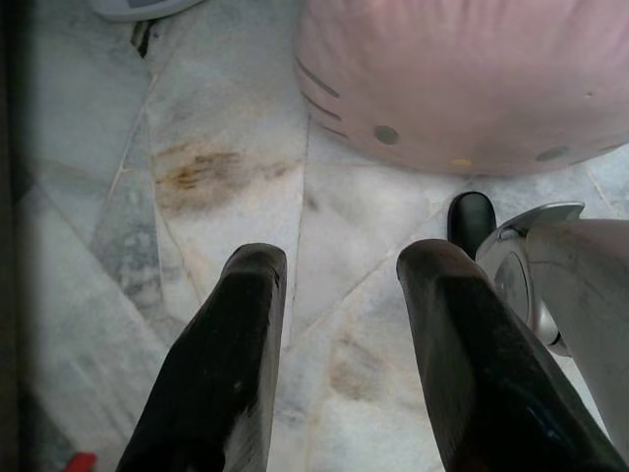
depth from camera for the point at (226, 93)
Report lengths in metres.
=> Close to 0.633 m.
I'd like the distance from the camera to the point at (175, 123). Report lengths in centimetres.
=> Roughly 65.0 cm from the viewpoint.
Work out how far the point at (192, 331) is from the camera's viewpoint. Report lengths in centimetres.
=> Looks like 6.4 cm.
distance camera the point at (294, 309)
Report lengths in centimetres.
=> Depth: 64.9 cm.
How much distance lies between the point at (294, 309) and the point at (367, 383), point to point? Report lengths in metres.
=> ~0.167 m
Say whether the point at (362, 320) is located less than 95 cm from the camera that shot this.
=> Yes.
